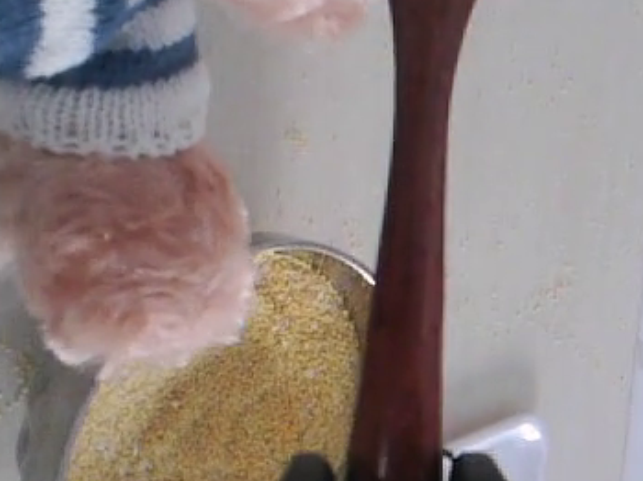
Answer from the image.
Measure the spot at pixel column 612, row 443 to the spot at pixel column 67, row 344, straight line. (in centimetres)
My estimate is 51.3 cm.

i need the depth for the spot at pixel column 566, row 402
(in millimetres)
Close to 554 mm.

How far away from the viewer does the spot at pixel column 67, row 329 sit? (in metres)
It's about 0.177 m away.

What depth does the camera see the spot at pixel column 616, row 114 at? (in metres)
0.527 m, roughly.

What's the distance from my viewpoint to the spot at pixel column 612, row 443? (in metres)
Roughly 0.610 m.

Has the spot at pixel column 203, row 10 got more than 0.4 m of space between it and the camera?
No

